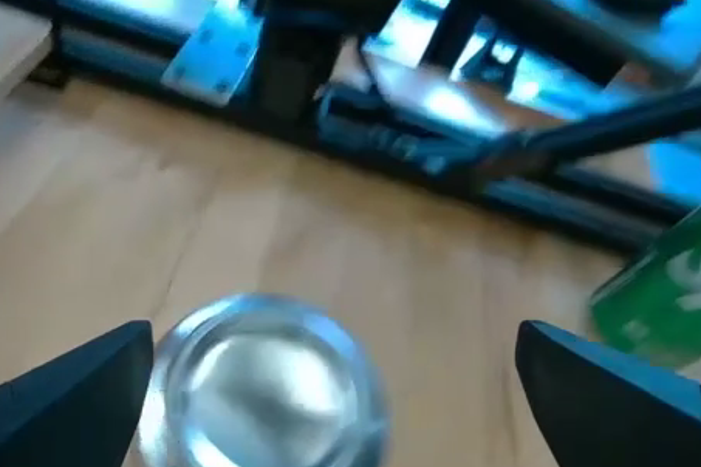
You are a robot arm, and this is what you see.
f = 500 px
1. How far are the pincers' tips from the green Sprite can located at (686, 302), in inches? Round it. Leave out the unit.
10
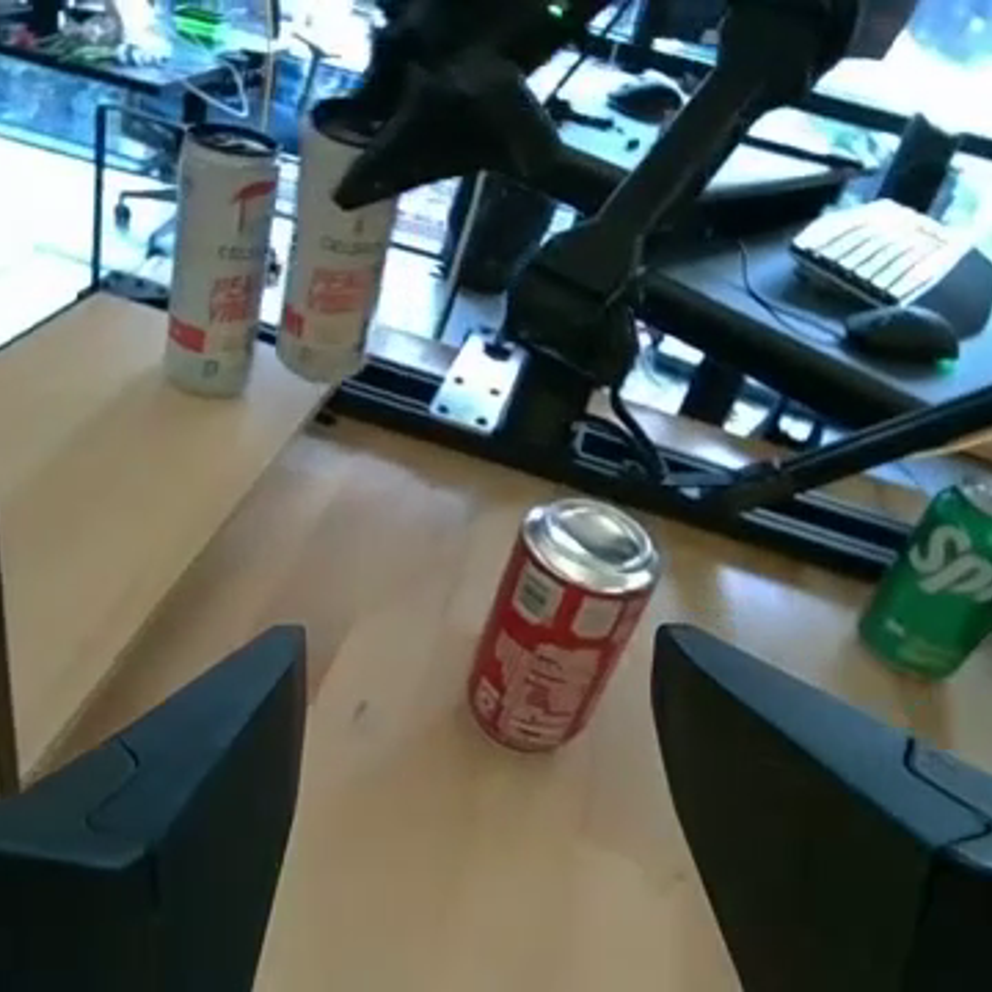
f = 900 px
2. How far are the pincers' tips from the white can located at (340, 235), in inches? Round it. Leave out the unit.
17
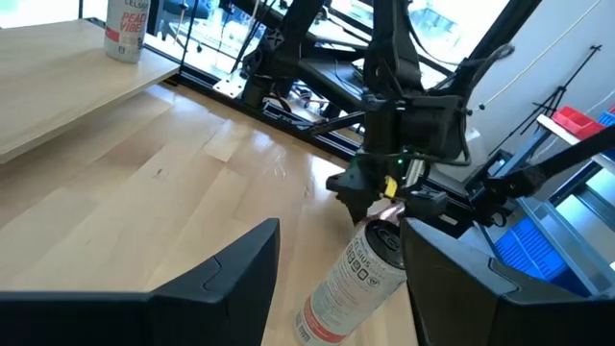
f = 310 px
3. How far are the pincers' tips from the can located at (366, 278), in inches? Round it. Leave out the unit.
7
